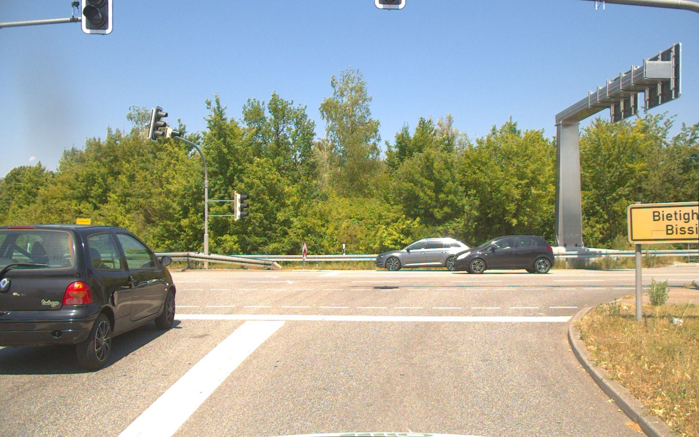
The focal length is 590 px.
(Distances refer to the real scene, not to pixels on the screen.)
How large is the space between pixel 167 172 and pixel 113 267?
1421 inches

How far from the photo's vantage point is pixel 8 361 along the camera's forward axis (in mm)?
6158

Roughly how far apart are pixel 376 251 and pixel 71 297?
2861 cm

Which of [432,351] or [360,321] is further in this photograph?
[360,321]

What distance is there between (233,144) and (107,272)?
32.2m

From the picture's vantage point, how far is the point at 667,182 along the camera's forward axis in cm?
3639

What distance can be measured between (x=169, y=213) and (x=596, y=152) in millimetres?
27597

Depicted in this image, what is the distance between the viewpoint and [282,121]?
42.2 m

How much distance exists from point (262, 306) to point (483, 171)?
80.6 ft

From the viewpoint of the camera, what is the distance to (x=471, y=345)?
7142 millimetres

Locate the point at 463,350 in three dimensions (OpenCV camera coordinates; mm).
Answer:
(1266, 1514, 6902)

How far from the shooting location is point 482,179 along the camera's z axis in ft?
105

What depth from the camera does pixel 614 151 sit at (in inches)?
1426

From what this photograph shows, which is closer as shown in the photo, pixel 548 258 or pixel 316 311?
pixel 316 311

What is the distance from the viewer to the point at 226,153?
3578 cm

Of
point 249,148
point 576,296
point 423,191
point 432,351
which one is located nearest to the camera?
point 432,351

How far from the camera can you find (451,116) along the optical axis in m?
64.9

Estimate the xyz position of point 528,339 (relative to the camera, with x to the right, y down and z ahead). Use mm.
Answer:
(2193, 1506, 7438)

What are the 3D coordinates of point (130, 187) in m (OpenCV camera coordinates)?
(-17.56, -2.03, 45.96)

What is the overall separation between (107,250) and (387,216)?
1171 inches

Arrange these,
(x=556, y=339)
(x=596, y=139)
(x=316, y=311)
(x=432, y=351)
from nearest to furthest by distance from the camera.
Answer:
(x=432, y=351)
(x=556, y=339)
(x=316, y=311)
(x=596, y=139)

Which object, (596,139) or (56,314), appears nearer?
(56,314)

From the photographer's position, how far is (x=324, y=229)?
34525mm
